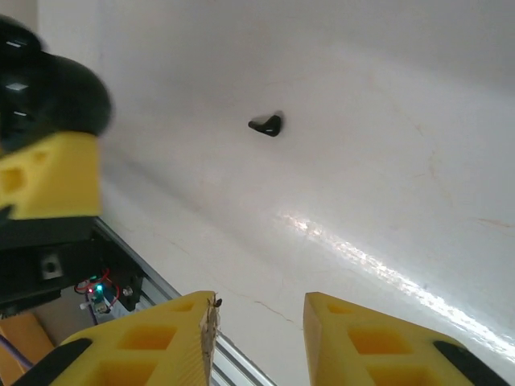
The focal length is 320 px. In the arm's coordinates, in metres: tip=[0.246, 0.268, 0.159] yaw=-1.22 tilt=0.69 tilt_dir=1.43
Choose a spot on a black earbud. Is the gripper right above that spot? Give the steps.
Black earbud: pixel (265, 125)
Going straight down, the gripper lands at: (388, 216)
Offset right in the picture ≈ -0.091 m
Offset up in the picture ≈ 0.062 m
Picture right, in the arm's axes = (cos(yaw), sin(yaw)) = (cos(-1.22), sin(-1.22)) = (0.344, -0.939)
Picture up, in the arm's axes = (-sin(yaw), cos(yaw)) = (0.939, 0.344)
Move = offset right × picture right + offset up × picture up = -0.091 × (0.344, -0.939) + 0.062 × (0.939, 0.344) = (0.027, 0.107) m
New position = tip + move = (0.246, 0.268) + (0.027, 0.107) = (0.273, 0.375) m
Length of the move = √(0.027² + 0.107²) = 0.110 m
Lined up (within 0.02 m)? 0.110 ≥ 0.02, so no
